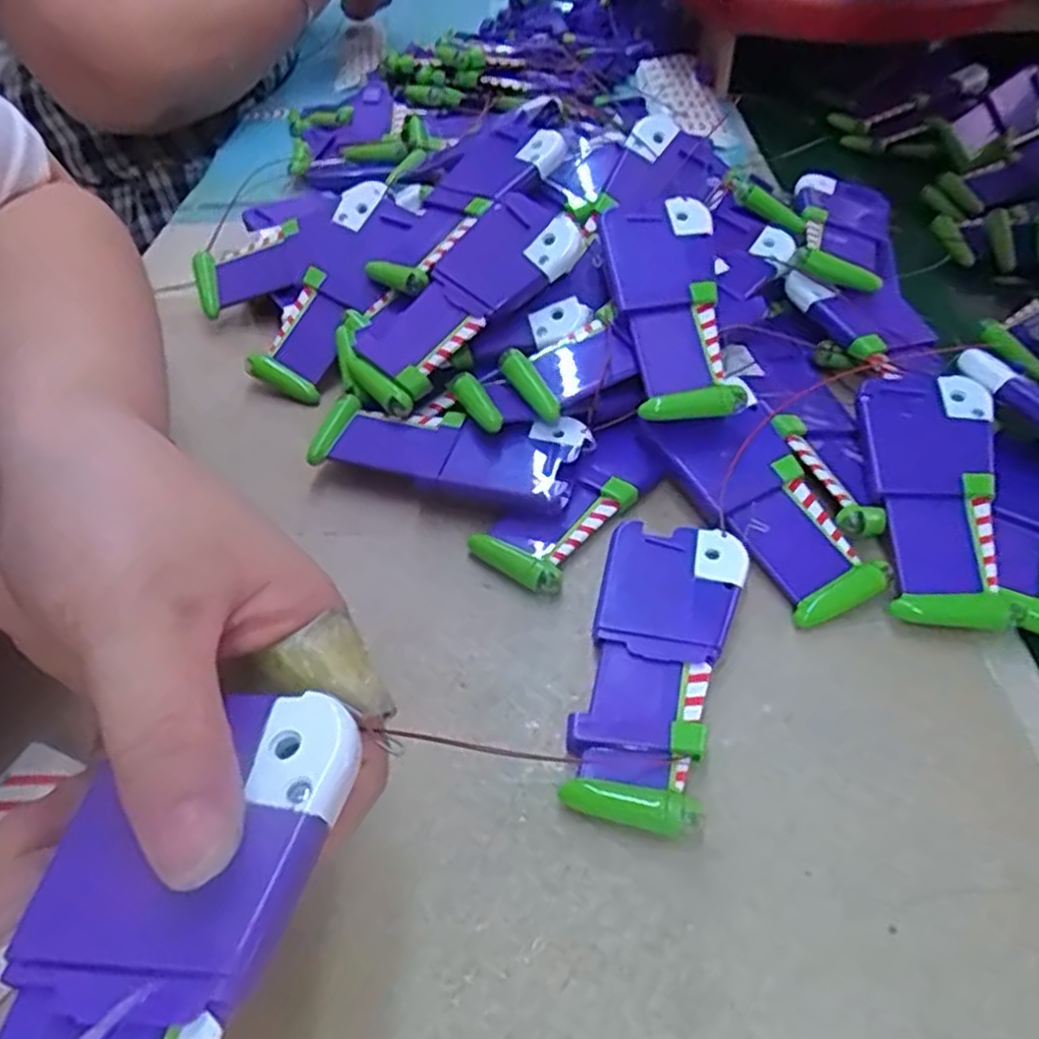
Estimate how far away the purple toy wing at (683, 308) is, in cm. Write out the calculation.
Edge pixels: (650, 209), (694, 420)
Actual span ≈ 9.6 cm
Span in pixels = sqrt((694 - 650)^2 + (420 - 209)^2) = 216 px
Focal length ≈ 760 px
Depth = focal length * actual span / span in pixels = 760 * 9.6 / 216 = 33.8 cm
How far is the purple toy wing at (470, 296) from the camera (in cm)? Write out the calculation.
Edge pixels: (381, 373), (561, 211)
Actual span ≈ 11.6 cm
Span in pixels = sqrt((561 - 381)^2 + (373 - 211)^2) = 242 px
Depth = focal length * actual span / span in pixels = 760 * 11.6 / 242 = 36.4 cm
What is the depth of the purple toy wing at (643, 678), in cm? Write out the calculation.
Edge pixels: (683, 526), (623, 826)
Actual span ≈ 10.9 cm
Span in pixels = sqrt((683 - 623)^2 + (826 - 526)^2) = 306 px
Depth = focal length * actual span / span in pixels = 760 * 10.9 / 306 = 27.1 cm
